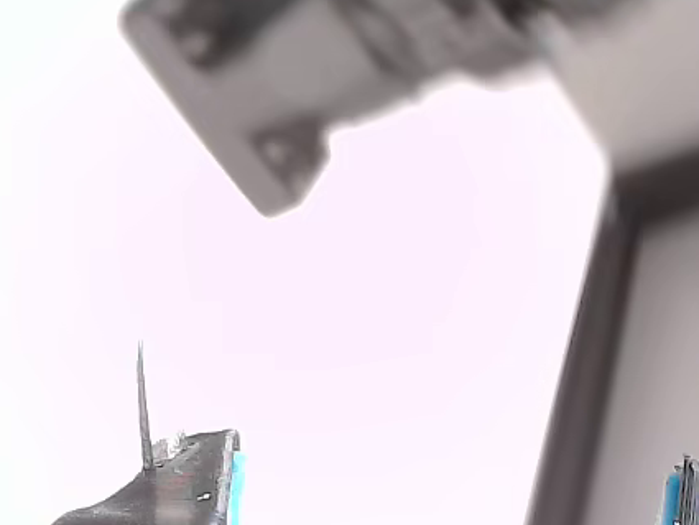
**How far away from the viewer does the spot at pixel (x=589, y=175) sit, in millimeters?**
883 millimeters.

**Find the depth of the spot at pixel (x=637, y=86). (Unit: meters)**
0.967 meters.

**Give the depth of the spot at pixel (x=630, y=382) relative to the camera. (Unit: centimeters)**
80.8 centimeters.

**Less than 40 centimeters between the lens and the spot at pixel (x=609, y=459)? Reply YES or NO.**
NO.

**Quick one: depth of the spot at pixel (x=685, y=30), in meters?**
0.927 meters.

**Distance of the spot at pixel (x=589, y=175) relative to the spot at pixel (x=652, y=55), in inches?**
5.8 inches.

